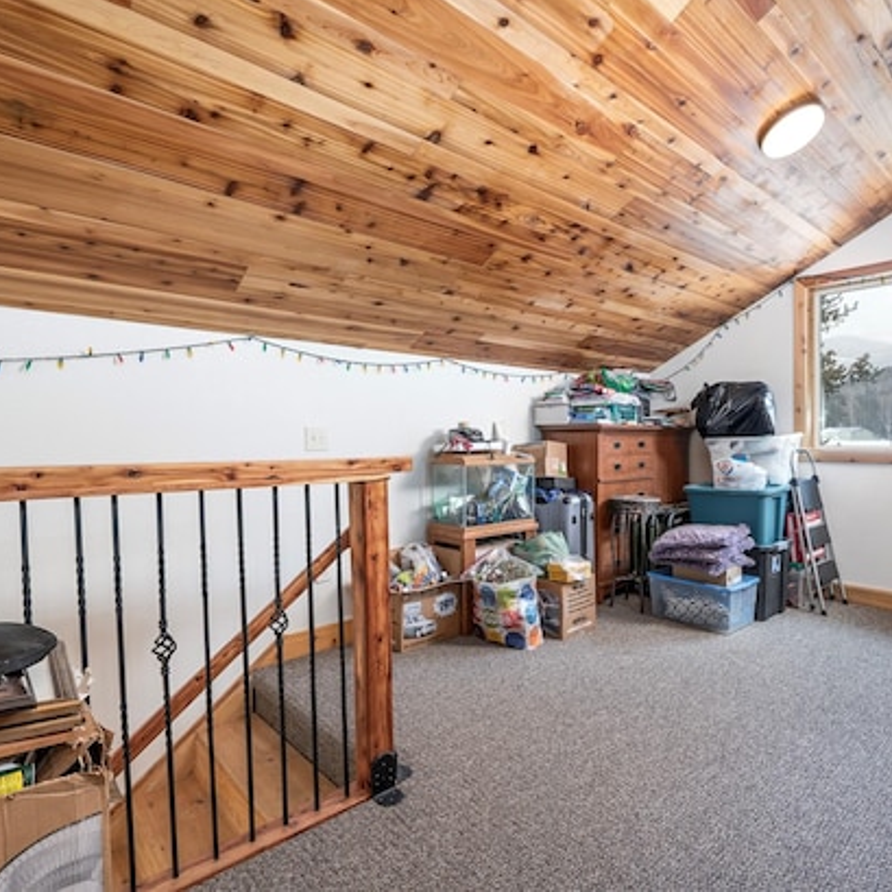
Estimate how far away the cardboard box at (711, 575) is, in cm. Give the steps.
Endpoints: (671, 574), (742, 575)
Physical size ≈ 37.5 cm
Size in the image = sqrt((742 - 671)^2 + (575 - 574)^2) = 71 px
Focal length ≈ 570 px
Depth = focal length * physical size / size in the image = 570 * 37.5 / 71 = 301.1 cm
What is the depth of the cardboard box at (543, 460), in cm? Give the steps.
Endpoints: (514, 449), (567, 449)
Physical size ≈ 31.9 cm
Size in the image = 567 - 514 = 53 px
Depth = focal length * physical size / size in the image = 570 * 31.9 / 53 = 343.1 cm
